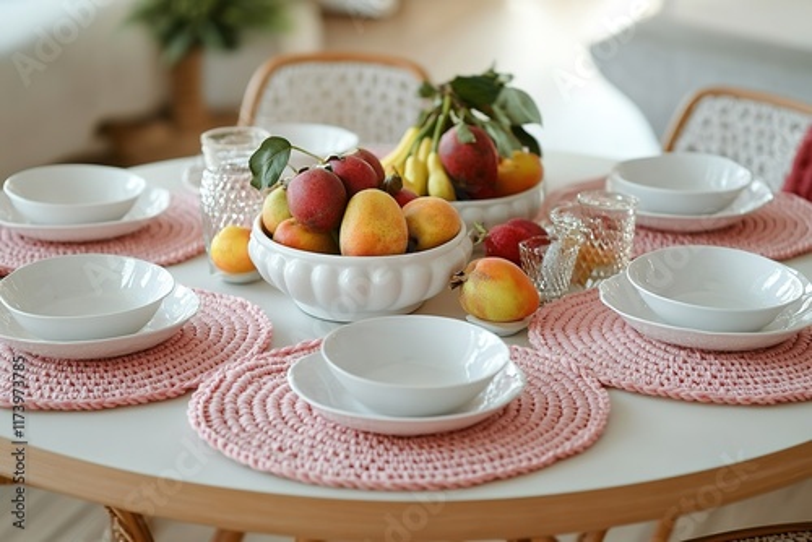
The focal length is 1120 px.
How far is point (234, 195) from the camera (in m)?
1.437
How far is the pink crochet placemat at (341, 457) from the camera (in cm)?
99.5
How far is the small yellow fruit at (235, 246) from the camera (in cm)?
134.9
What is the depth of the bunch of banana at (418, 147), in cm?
148.7
